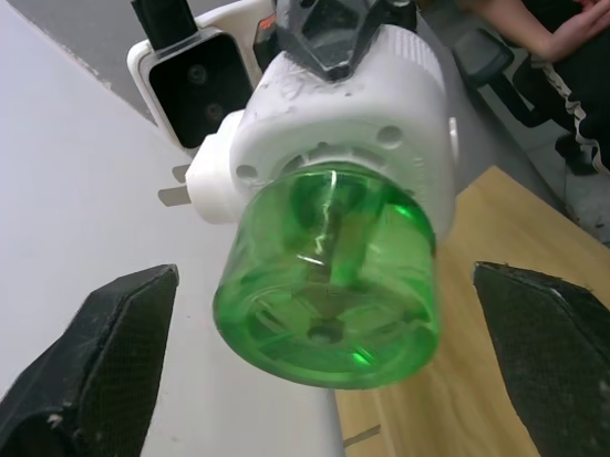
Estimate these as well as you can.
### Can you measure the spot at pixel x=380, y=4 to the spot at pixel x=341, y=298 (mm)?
81

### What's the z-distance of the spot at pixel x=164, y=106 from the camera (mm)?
183

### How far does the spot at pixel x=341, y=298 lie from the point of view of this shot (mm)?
84

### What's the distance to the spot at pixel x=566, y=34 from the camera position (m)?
0.935

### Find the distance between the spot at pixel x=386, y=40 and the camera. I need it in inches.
4.4

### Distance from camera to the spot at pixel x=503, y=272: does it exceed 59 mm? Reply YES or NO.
YES

